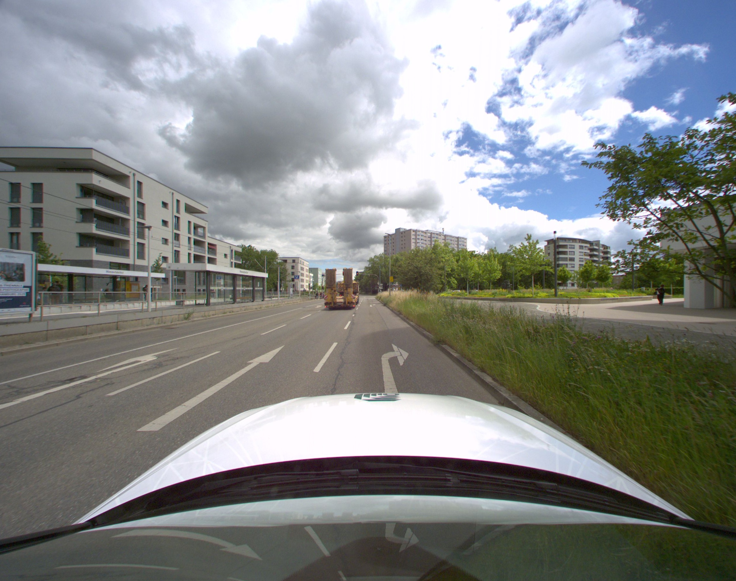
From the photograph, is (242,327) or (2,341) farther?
(242,327)

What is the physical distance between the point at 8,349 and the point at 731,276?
1497 centimetres

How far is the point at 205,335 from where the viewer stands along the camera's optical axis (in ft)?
34.2

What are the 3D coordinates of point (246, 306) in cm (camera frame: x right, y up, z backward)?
(-1064, -147, -2321)

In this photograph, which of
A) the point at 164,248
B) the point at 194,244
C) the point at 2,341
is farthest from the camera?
the point at 194,244

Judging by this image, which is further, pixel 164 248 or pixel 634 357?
pixel 164 248

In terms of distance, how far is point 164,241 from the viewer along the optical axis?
146 ft

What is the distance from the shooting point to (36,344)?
8163 millimetres

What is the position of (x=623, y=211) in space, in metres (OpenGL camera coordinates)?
(3.69, 1.12, -4.05)

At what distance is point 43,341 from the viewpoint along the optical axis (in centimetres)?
866

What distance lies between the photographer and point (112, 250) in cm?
3491

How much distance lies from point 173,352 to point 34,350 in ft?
14.8

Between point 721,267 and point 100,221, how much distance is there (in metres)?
54.3

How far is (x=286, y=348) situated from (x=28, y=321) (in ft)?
28.7

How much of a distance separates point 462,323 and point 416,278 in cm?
2579

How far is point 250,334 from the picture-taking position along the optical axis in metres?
10.2

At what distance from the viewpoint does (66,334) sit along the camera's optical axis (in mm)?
9318

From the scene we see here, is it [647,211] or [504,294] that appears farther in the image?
[504,294]

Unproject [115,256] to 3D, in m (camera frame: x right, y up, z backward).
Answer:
(-32.94, 4.03, -35.23)

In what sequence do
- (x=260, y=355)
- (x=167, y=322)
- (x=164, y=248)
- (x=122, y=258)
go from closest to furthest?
(x=260, y=355) → (x=167, y=322) → (x=122, y=258) → (x=164, y=248)

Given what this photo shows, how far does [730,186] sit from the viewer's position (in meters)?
3.47

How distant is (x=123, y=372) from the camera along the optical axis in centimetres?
544

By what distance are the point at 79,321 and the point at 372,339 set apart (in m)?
10.4
